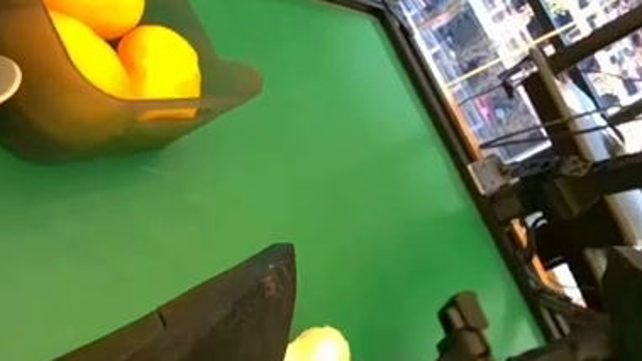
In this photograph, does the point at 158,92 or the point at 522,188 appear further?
the point at 522,188

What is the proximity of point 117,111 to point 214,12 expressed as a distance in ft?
0.850

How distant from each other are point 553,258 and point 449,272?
37.8cm

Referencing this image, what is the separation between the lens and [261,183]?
0.444 metres

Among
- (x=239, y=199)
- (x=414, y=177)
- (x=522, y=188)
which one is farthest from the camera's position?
(x=522, y=188)

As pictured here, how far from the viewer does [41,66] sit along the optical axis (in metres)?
0.258

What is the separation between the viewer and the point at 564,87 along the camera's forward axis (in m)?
1.080

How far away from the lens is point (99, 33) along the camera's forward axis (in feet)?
1.077

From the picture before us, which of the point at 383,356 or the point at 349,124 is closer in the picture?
the point at 383,356

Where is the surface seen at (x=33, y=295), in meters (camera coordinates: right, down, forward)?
(-0.136, 0.055, 0.278)

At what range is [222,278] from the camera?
0.091 meters

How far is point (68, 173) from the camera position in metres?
0.322

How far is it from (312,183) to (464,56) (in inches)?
118.94

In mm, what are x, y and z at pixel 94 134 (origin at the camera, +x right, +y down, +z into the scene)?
(-114, -23, 291)

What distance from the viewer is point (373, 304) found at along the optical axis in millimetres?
485

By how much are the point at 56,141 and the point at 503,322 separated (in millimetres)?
569

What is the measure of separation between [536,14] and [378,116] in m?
2.823

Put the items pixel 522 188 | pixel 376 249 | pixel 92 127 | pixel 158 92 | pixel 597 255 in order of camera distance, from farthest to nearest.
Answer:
pixel 597 255 > pixel 522 188 > pixel 376 249 > pixel 158 92 > pixel 92 127

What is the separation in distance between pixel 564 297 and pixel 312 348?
21.37 inches

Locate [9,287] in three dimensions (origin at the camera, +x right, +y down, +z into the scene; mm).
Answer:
(-144, 50, 272)

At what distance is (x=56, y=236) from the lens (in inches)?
11.81

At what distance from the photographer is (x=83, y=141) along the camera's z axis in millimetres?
294

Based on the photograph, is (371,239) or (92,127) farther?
(371,239)
